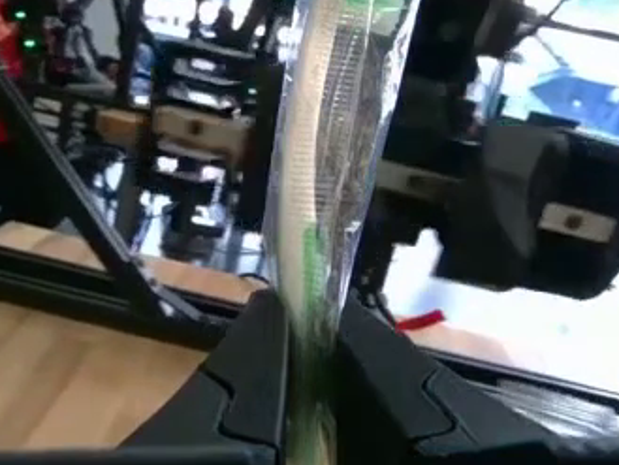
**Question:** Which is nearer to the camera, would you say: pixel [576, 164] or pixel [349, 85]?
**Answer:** pixel [349, 85]

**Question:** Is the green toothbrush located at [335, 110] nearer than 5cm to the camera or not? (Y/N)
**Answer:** N

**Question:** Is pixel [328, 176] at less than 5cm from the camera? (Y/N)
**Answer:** N

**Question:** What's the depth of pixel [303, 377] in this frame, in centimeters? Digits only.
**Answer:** 9.2

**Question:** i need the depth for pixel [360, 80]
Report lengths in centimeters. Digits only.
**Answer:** 9.6

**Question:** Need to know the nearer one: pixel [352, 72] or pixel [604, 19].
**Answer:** pixel [352, 72]

